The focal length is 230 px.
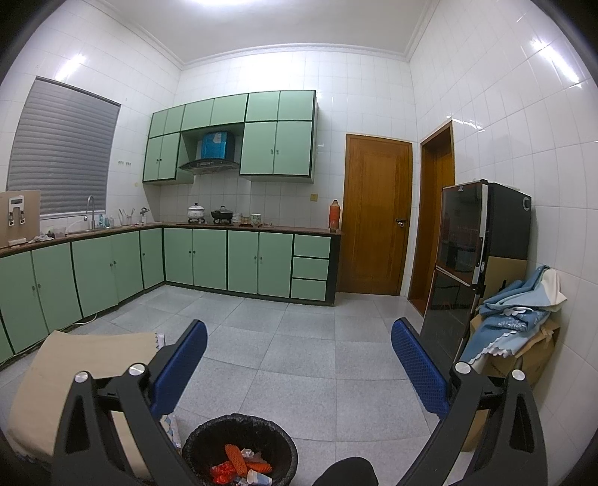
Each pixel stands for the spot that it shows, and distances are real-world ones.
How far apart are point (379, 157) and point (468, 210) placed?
6.476ft

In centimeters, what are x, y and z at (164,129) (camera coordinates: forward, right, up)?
(237.2, -182.1, 168.8)

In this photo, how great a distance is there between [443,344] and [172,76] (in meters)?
4.709

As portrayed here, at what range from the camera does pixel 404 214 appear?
2.645 metres

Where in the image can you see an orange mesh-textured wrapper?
(236, 458)

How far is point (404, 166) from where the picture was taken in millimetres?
2547

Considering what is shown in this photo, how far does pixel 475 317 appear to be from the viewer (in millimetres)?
757

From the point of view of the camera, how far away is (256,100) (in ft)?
7.227

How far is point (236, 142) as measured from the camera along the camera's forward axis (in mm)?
2700

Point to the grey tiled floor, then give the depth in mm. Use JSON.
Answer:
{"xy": [299, 359], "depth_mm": 1449}

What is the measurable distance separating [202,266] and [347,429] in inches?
87.87

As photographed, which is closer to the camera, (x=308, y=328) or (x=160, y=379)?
(x=160, y=379)

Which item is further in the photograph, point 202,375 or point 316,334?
point 316,334

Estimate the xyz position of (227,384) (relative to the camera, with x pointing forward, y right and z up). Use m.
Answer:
(1.121, -0.415, -0.753)

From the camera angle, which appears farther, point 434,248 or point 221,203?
point 221,203

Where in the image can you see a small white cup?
[258, 479]

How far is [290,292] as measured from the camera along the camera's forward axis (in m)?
2.402

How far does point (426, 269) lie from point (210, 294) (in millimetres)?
2646

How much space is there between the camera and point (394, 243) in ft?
8.913

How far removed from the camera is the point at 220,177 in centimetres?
281.9
